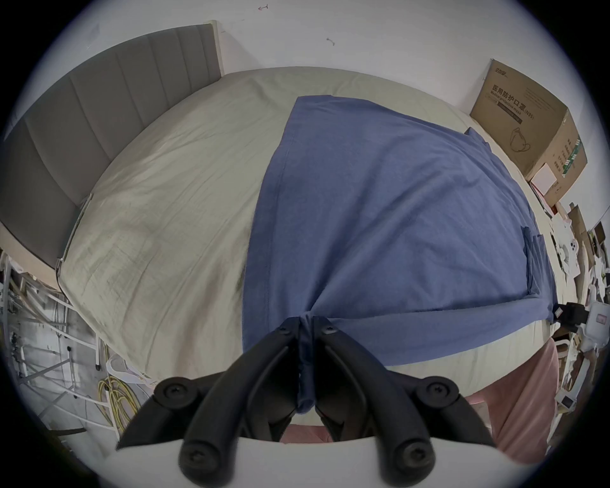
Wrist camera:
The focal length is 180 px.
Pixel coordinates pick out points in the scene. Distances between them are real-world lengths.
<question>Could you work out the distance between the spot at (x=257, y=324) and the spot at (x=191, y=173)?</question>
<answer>roughly 21 cm</answer>
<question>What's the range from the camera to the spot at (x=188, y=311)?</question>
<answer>roughly 12 cm</answer>
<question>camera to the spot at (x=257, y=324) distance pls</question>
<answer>roughly 13 cm</answer>
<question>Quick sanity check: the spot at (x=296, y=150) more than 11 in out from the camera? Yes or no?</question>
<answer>no</answer>
